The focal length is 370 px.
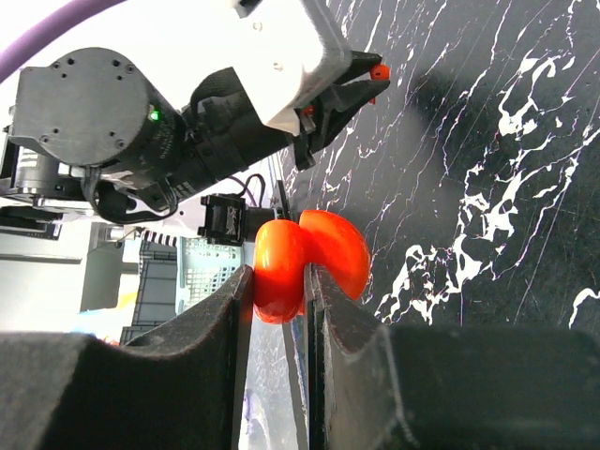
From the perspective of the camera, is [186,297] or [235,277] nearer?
[235,277]

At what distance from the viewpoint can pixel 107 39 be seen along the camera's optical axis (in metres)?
0.673

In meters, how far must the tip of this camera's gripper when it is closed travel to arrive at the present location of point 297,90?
0.078

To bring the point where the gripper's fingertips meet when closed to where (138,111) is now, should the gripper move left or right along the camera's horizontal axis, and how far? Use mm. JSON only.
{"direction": "left", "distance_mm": 64}

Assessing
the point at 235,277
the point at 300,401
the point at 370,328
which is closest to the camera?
the point at 370,328

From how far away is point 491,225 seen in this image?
201 mm

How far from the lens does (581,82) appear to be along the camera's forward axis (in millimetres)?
161

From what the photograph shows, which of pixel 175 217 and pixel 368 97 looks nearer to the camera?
pixel 368 97

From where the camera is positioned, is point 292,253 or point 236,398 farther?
point 292,253

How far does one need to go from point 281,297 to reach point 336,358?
7.6cm

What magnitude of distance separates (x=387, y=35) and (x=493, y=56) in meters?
0.153

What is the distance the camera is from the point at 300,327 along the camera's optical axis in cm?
49.6

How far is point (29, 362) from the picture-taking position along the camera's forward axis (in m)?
0.031

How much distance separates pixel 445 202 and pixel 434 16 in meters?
0.144

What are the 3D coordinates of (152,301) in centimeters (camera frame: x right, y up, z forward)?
(-105.7, -51.9, 261.6)

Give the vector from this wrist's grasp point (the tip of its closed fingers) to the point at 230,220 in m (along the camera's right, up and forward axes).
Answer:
(-0.104, 0.029, 0.439)

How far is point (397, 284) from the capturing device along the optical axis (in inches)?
11.25

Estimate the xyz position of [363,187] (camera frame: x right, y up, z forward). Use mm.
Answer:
(61, 39, 357)

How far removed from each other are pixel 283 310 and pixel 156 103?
0.113 meters

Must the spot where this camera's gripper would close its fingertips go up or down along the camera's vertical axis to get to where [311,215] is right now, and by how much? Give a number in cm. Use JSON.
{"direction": "up", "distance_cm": 2.2}

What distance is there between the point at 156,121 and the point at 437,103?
0.189 meters

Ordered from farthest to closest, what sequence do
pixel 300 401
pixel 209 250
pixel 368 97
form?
pixel 209 250
pixel 300 401
pixel 368 97

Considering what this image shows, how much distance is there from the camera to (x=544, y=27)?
18.1 centimetres

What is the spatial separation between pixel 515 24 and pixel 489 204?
9.8 centimetres

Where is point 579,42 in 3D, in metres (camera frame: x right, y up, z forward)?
(0.125, 0.083, 0.164)

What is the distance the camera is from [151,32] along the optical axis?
675 mm

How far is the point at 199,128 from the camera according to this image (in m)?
0.231
